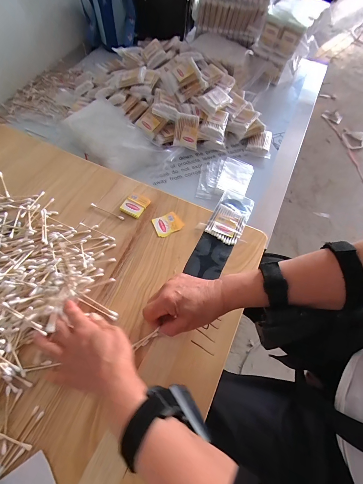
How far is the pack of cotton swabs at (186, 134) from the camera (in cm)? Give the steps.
Edge pixels: (188, 114), (184, 147)
Real size ≈ 8.3 cm
Size in pixels = sqrt((188 - 184)^2 + (147 - 114)^2) = 33 px
Focal length ≈ 240 px
Distance from the camera = focal length * real size / size in pixels = 240 * 8.3 / 33 = 60.4 cm
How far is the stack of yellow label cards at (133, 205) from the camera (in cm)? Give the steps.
Edge pixels: (142, 196), (127, 215)
Real size ≈ 4.5 cm
Size in pixels = sqrt((142 - 127)^2 + (215 - 196)^2) = 24 px
Distance from the camera = focal length * real size / size in pixels = 240 * 4.5 / 24 = 45.0 cm
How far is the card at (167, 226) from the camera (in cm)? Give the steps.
Edge pixels: (155, 230), (180, 219)
Real size ≈ 5.3 cm
Size in pixels = sqrt((180 - 155)^2 + (230 - 219)^2) = 27 px
Distance from the camera = focal length * real size / size in pixels = 240 * 5.3 / 27 = 47.1 cm
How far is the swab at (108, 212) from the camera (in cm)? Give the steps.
Edge pixels: (90, 204), (124, 220)
Real size ≈ 7.1 cm
Size in pixels = sqrt((124 - 90)^2 + (220 - 204)^2) = 38 px
Distance from the camera = focal length * real size / size in pixels = 240 * 7.1 / 38 = 44.8 cm
